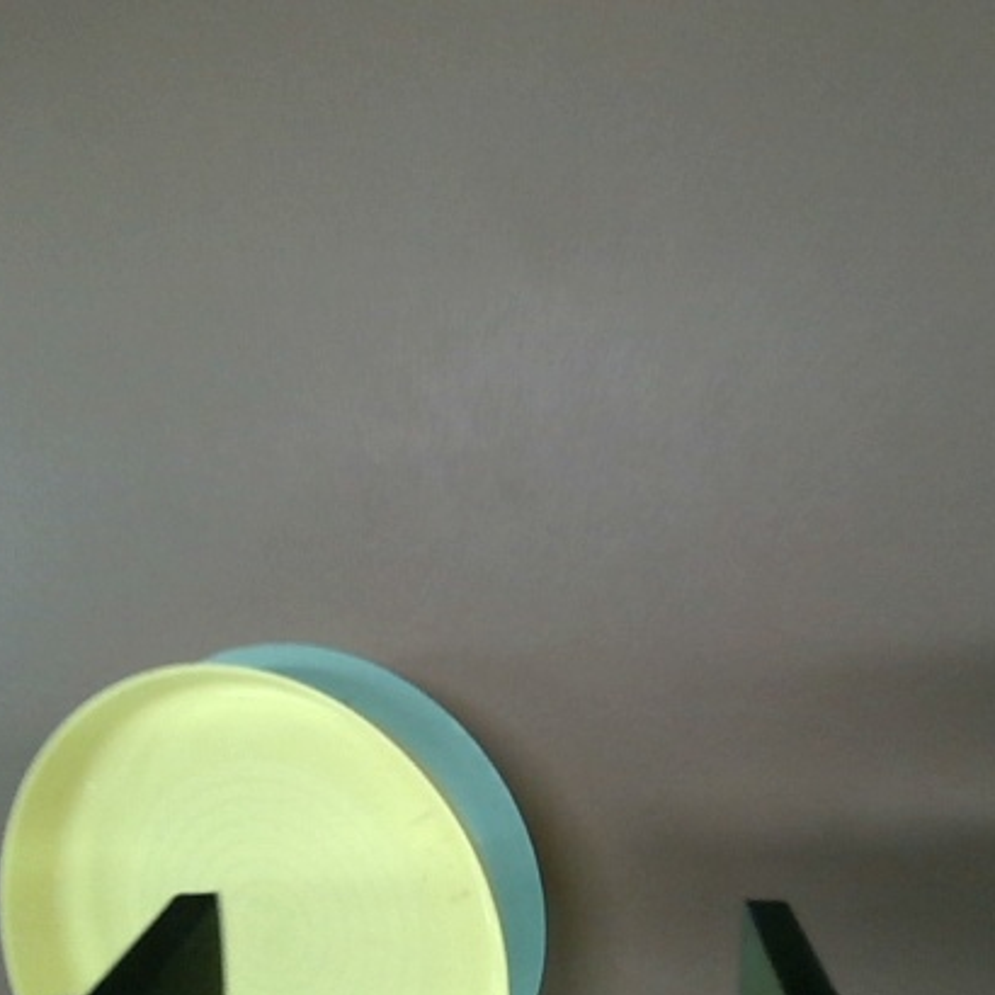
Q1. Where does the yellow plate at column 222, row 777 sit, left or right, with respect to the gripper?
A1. Left, judging by the image.

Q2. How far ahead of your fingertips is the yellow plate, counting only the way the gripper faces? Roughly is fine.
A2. 138 millimetres or so.

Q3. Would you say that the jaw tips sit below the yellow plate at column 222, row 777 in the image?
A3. Yes.

